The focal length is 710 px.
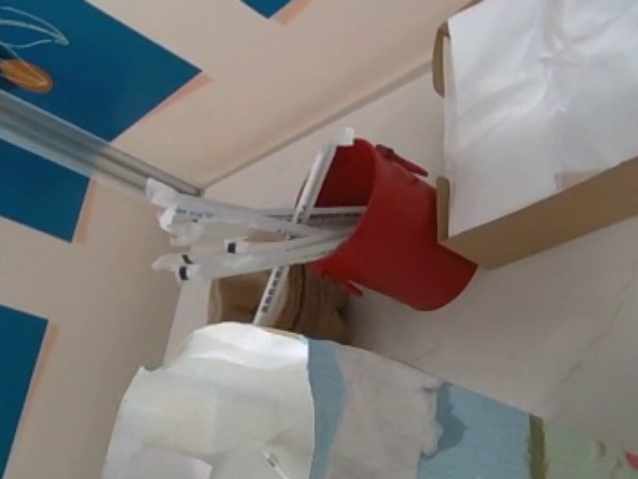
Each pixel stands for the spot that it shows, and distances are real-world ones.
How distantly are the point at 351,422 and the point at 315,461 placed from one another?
2.0 cm

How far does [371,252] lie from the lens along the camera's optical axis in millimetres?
498

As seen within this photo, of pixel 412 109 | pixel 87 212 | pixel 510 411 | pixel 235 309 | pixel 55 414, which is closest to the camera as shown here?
pixel 510 411

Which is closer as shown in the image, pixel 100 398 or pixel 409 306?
pixel 409 306

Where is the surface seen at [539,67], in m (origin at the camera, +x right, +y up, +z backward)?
(0.153, 0.119, -0.499)

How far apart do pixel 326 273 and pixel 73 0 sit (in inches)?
16.48

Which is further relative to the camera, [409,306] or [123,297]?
[123,297]

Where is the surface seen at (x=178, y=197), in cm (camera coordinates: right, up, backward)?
(-9.4, 2.7, -48.2)

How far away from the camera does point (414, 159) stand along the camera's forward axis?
25.73 inches

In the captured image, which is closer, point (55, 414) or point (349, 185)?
point (349, 185)

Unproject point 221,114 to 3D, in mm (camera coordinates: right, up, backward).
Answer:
(-116, 148, -872)

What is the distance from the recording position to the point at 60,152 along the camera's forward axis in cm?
96.4

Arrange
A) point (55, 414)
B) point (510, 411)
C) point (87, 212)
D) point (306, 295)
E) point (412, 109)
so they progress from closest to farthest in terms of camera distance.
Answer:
point (510, 411) < point (306, 295) < point (412, 109) < point (55, 414) < point (87, 212)

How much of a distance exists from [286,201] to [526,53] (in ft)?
1.219

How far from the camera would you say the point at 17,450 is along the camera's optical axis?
846mm

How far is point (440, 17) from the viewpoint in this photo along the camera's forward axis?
66.3 cm

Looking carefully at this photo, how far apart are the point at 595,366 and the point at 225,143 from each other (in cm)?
61.6

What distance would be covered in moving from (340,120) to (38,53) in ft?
1.138

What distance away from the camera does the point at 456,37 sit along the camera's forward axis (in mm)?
579

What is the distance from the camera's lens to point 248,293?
644mm

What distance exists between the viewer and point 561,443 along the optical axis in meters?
0.283

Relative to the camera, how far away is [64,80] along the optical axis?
861mm

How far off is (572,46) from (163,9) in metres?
0.411
